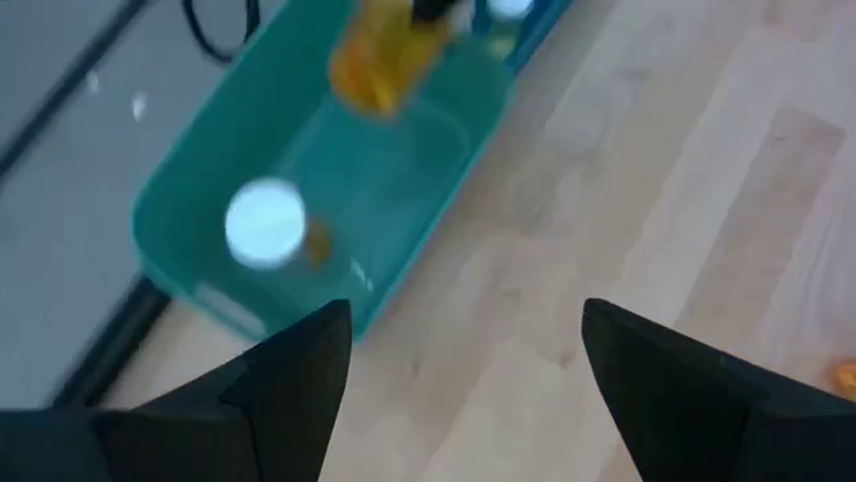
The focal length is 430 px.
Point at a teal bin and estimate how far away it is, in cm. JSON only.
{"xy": [376, 172], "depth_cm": 31.0}
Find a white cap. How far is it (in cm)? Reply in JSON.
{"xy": [265, 214], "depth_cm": 23.6}
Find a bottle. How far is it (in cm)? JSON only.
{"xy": [396, 35], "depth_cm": 19.2}
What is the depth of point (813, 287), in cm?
28.6
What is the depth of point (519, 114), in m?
0.318
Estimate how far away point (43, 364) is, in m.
0.300
